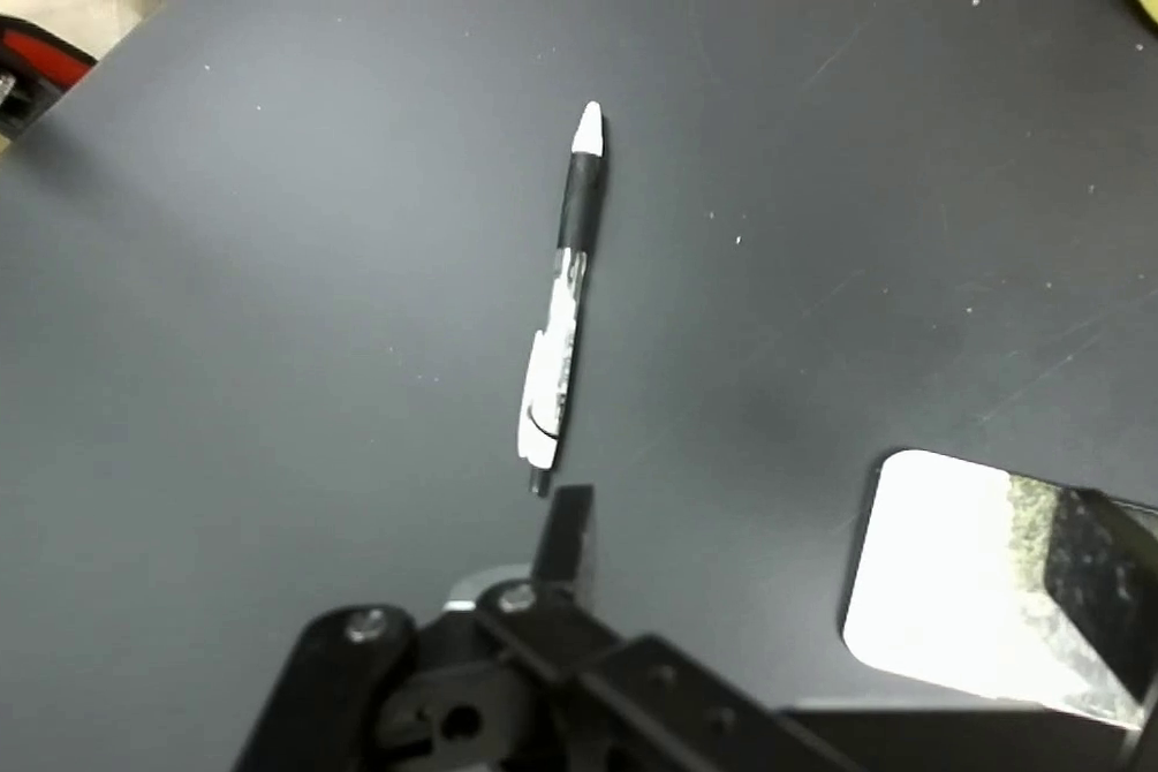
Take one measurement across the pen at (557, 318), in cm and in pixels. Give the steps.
Real span ≈ 14.0 cm
Endpoints: (530, 485), (594, 103)
Apparent span = sqrt((594 - 530)^2 + (485 - 103)^2) = 387 px
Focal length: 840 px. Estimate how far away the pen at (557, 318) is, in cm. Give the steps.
Depth = focal length * real span / apparent span = 840 * 14.0 / 387 = 30.4 cm
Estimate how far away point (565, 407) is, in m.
0.303
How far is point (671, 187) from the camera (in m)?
0.305
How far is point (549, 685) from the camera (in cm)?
9.7
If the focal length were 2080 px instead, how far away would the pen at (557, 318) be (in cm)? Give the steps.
Depth = focal length * real span / apparent span = 2080 * 14.0 / 387 = 75.2 cm
